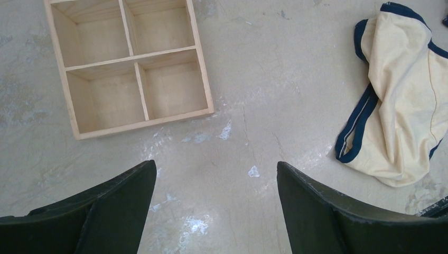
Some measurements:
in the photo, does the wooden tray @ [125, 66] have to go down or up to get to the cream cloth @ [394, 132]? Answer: down
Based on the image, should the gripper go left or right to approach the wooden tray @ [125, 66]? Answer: left
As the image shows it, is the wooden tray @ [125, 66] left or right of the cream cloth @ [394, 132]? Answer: left
